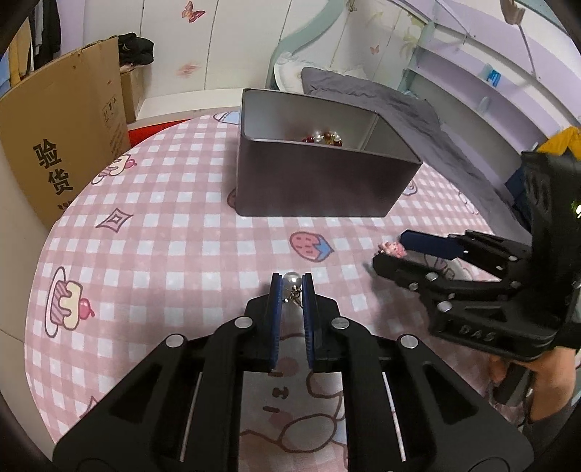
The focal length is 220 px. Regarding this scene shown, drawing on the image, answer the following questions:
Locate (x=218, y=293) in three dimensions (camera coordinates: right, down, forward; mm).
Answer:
(-44, 42, 126)

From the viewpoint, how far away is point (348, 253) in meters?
0.167

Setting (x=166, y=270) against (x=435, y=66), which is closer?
(x=166, y=270)

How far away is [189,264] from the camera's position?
0.435ft

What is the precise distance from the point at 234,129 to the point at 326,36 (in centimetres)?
132.8

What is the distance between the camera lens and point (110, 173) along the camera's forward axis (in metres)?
0.161

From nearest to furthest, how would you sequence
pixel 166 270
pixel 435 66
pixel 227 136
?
pixel 166 270 < pixel 227 136 < pixel 435 66

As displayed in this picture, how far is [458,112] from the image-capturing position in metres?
1.141

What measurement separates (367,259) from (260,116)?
0.159 m

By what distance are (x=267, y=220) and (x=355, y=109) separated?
0.145m

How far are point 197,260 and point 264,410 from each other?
3.99 inches

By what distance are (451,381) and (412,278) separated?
0.087m

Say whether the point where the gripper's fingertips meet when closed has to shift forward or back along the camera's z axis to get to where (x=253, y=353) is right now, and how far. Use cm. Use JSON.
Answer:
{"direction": "back", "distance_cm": 6.7}

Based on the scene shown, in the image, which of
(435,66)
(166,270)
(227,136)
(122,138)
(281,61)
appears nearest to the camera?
(166,270)

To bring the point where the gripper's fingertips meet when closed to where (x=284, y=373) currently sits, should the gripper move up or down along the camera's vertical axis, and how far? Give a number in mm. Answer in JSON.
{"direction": "down", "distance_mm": 48}

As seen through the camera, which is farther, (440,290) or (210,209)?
(210,209)

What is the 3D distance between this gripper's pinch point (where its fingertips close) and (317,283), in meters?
0.024

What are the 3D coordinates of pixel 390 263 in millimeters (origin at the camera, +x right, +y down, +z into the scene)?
(68, 27, 142)

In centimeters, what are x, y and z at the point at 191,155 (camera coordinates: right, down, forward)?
(-9.8, -6.7, 19.7)

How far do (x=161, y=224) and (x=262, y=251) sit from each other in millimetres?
78

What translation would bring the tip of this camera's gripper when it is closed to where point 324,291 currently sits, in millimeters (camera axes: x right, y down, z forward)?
(22, 10, 12)

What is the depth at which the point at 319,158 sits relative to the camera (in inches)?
5.35

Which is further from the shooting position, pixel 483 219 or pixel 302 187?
pixel 483 219

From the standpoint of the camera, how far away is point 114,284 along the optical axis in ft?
0.354

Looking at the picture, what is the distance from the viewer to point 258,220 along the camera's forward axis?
168 mm

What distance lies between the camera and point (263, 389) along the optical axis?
96 millimetres

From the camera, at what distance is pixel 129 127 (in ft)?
2.450
